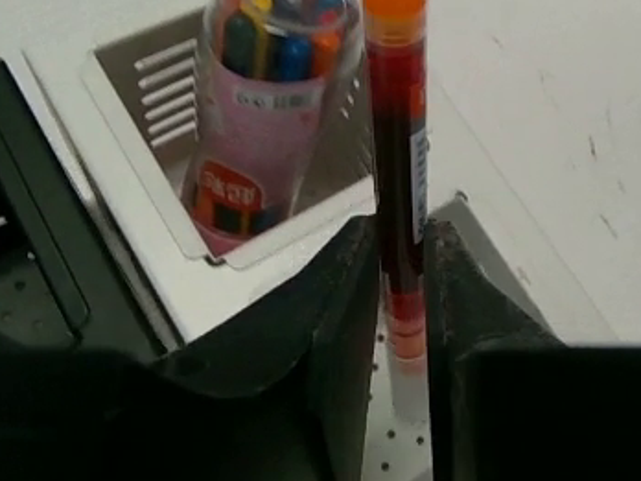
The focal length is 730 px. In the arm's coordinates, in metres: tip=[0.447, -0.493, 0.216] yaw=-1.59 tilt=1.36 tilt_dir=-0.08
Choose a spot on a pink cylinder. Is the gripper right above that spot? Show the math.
Pink cylinder: at (266, 100)
Spot straight below the gripper: (300, 382)
Error right in the picture ≈ -0.030 m
Error up in the picture ≈ 0.058 m
Picture right, in the arm's axes = (cos(yaw), sin(yaw)) = (cos(-1.59), sin(-1.59)) = (-0.019, -1.000)
Picture up, in the arm's axes = (-sin(yaw), cos(yaw)) = (1.000, -0.019)
Move = error right * picture right + error up * picture up = -0.030 * (-0.019, -1.000) + 0.058 * (1.000, -0.019) = (0.059, 0.029) m
Goal = tip + move = (0.447, -0.493) + (0.059, 0.029) = (0.506, -0.464) m
Length of the move = sqrt(0.059^2 + 0.029^2) = 0.066 m
Lined up (within 0.02 m)? 0.066 >= 0.02, so no
